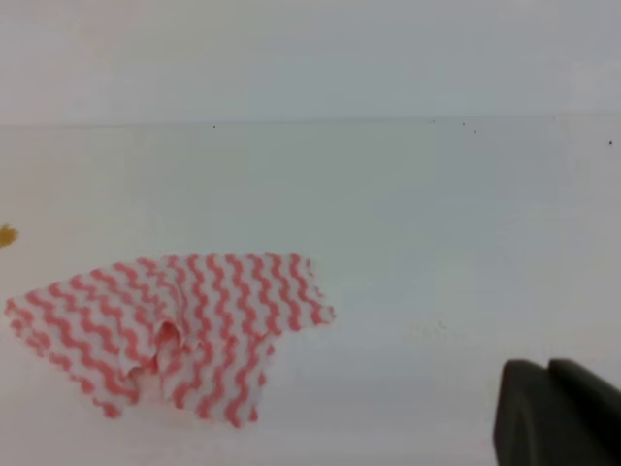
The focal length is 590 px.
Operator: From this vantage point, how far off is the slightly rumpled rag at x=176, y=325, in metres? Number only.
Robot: 0.344
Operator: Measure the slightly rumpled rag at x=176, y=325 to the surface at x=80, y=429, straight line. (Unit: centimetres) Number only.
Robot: 7.3
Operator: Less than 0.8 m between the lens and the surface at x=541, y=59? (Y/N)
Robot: Y
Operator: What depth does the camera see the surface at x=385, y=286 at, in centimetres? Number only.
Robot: 39.1
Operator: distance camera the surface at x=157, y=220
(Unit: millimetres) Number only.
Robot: 453
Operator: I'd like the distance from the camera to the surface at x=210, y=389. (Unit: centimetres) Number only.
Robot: 32.1
